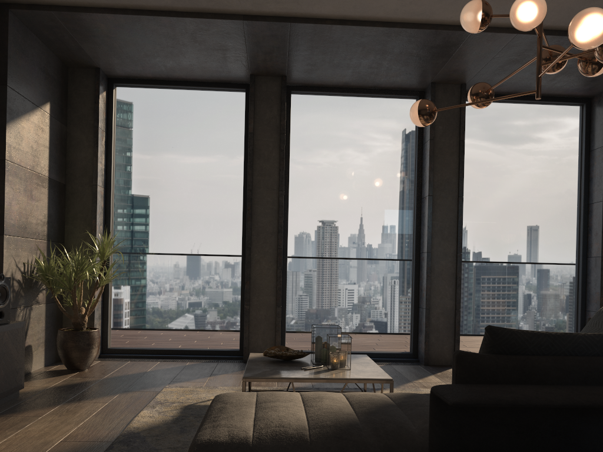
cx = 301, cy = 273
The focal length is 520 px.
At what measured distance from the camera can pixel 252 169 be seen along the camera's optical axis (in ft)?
17.9

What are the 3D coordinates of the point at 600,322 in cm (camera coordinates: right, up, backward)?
(189, -31, -328)

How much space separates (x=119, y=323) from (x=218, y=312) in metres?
1.08

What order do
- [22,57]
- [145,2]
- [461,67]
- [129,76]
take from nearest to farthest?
[145,2] < [22,57] < [461,67] < [129,76]

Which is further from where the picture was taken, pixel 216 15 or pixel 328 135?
pixel 328 135

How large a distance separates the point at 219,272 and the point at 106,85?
91.1 inches

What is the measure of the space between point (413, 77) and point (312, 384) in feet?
10.8

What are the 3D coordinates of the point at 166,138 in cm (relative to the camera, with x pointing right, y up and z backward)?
(-147, 147, -566)

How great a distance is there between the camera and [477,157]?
19.2ft

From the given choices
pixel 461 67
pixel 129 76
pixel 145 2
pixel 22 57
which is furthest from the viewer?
pixel 129 76

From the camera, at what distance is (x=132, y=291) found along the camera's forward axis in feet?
18.5

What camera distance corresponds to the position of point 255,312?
5456 millimetres

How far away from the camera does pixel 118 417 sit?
132 inches

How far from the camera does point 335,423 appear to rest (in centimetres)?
205

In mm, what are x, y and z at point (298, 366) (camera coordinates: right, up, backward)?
(-22, -634, -3530)

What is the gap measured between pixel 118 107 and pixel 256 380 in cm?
388

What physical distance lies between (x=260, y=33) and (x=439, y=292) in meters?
3.11

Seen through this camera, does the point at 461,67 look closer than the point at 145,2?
No

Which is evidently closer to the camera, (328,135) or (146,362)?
(146,362)

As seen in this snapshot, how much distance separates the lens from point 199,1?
405 centimetres

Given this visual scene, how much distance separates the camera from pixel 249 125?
541cm

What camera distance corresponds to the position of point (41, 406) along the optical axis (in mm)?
3566

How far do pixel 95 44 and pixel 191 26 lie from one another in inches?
41.2
